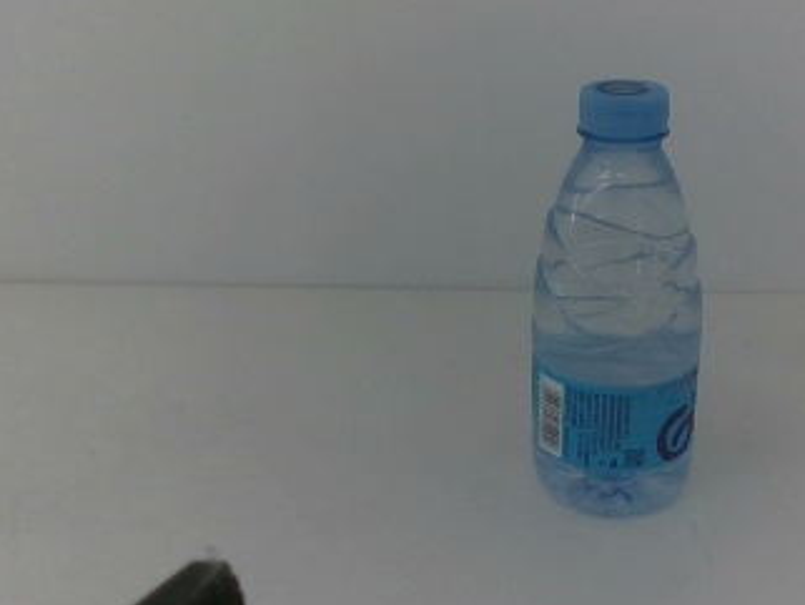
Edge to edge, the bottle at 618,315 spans 62 millimeters.
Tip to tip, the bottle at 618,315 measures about 166 millimeters.
